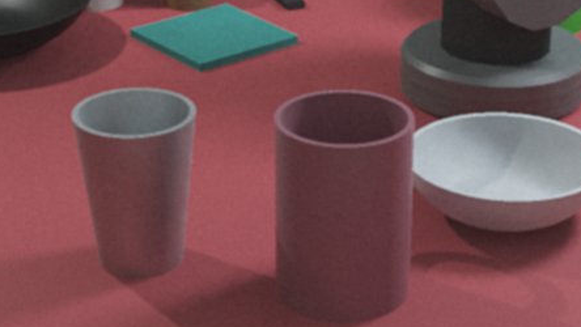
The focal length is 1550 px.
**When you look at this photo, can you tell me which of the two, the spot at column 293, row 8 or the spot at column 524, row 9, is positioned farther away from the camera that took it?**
the spot at column 293, row 8

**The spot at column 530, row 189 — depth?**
93.7 centimeters

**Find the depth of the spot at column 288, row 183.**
78.9 centimeters

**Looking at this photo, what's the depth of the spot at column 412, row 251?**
87.6 centimeters

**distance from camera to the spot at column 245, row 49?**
114.0 centimeters

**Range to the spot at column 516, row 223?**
86.6 centimeters

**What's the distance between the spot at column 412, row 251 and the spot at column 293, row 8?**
40.1 centimeters

